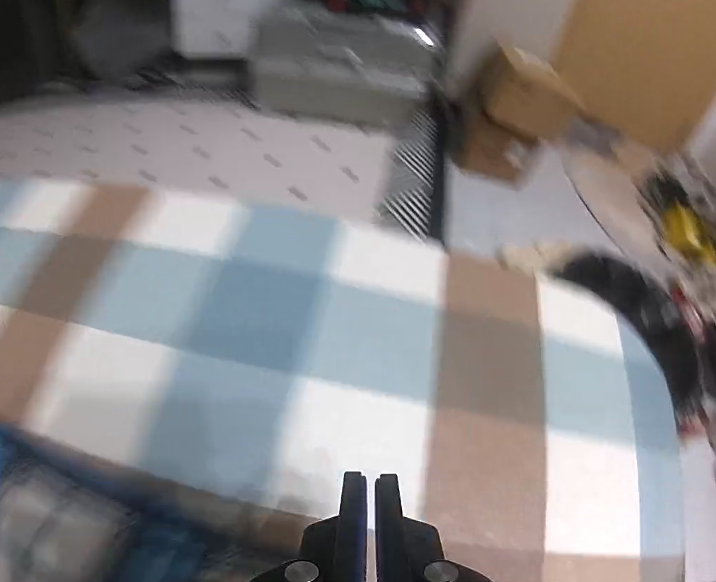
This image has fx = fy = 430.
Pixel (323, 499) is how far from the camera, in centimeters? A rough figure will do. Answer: It's about 14 centimeters away.
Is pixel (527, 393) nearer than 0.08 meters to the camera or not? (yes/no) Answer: No.
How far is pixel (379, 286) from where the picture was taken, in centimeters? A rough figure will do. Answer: That's 21 centimeters.
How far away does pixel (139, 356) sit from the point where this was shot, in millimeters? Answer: Its depth is about 168 millimeters.
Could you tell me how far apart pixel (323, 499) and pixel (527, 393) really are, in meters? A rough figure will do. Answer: It comes to 0.11 meters.
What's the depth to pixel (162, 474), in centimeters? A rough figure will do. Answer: I'd estimate 14 centimeters.
